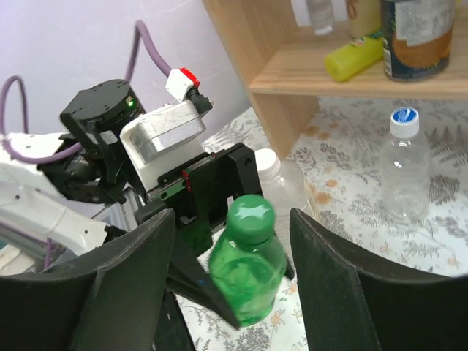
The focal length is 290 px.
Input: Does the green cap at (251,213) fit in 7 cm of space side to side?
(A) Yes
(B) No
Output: (A)
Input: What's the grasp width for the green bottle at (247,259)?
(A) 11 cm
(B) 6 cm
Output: (B)
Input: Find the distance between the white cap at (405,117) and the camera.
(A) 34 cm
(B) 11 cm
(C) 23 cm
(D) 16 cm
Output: (A)
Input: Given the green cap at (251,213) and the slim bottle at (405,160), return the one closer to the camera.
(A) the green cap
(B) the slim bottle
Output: (A)
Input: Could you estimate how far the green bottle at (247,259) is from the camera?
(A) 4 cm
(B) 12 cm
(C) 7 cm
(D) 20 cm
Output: (D)
